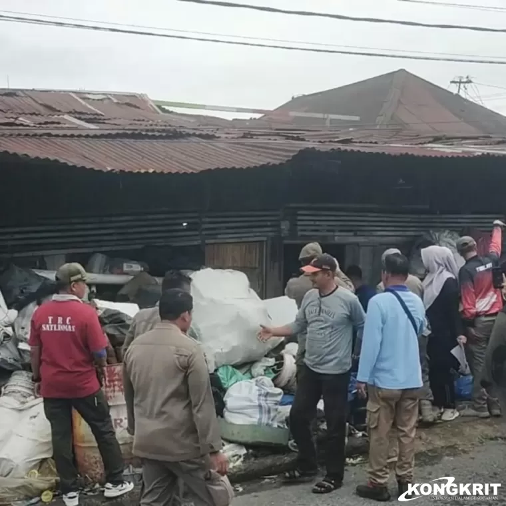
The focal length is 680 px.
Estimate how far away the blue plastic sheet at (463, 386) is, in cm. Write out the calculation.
Edges: (463, 374), (463, 401)
True size: about 30.4 cm
Apparent size = 401 - 374 = 27 px
Depth = focal length * true size / apparent size = 680 * 30.4 / 27 = 765.6 cm
